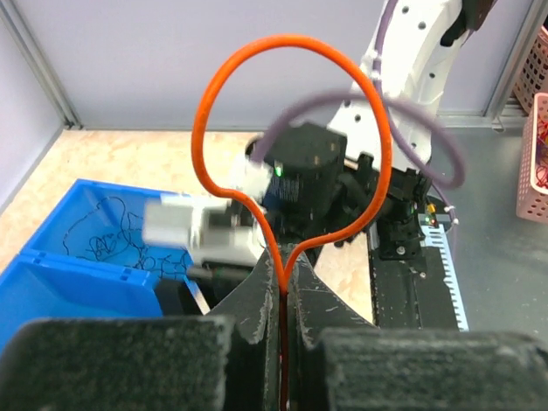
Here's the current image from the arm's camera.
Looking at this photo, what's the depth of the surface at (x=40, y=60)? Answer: 84.8 centimeters
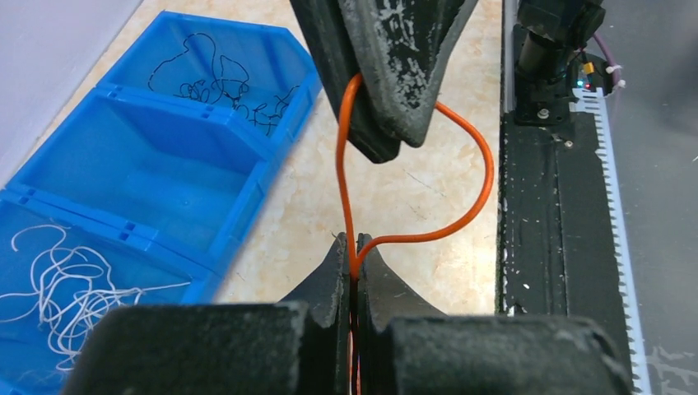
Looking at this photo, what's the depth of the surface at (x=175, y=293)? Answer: 41.6 centimeters
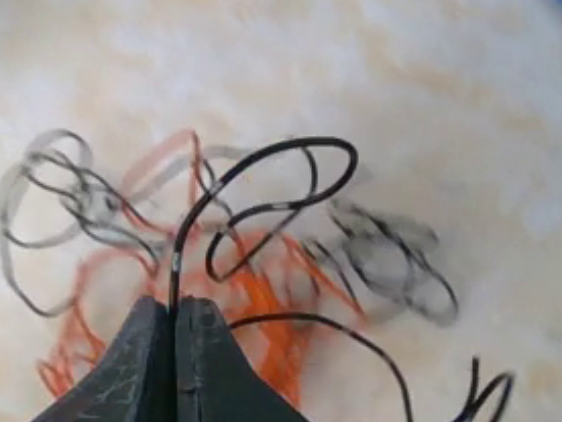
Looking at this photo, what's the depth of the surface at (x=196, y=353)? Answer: 11.2 centimeters
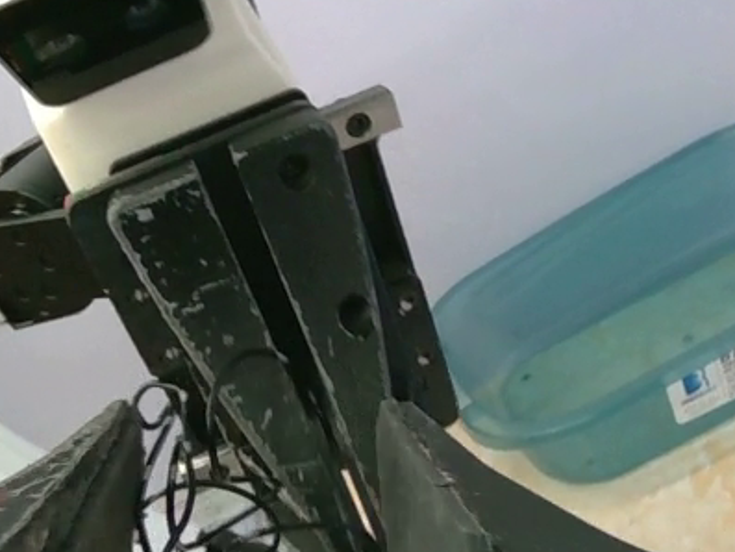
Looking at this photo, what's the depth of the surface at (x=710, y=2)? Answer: 68.7 centimeters
